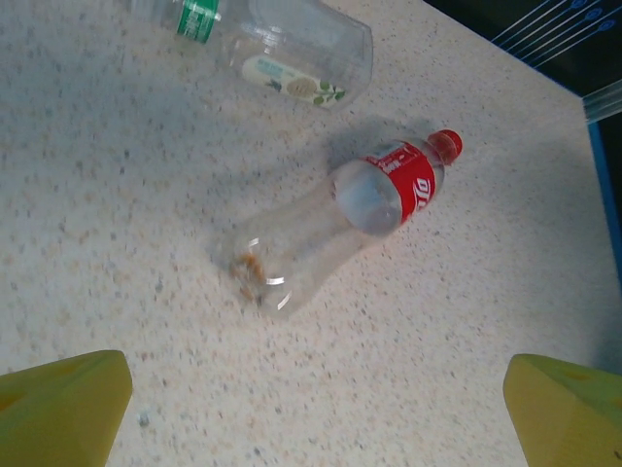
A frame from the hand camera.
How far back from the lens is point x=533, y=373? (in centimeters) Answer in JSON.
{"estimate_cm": 8.2}
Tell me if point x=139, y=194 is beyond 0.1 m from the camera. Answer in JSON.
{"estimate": true}
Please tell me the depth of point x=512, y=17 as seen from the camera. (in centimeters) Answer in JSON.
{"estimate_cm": 49.2}
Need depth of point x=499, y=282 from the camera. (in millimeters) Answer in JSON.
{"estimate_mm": 400}
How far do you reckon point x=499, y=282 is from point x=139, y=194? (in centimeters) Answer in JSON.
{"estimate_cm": 35.7}
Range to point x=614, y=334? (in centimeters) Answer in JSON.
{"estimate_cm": 51.2}
